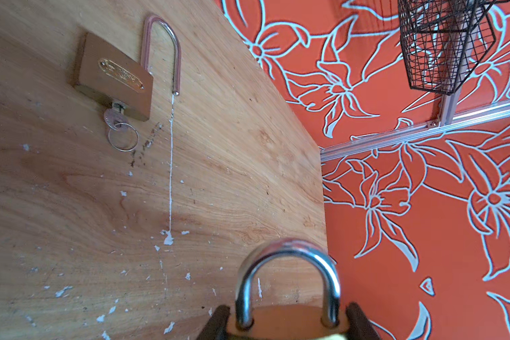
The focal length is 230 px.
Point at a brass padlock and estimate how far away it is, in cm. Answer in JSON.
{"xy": [110, 77], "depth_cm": 18.8}
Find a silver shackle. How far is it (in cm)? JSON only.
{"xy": [287, 247], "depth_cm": 8.1}
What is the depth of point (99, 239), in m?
0.175
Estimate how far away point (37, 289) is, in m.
0.142
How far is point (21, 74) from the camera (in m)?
0.152
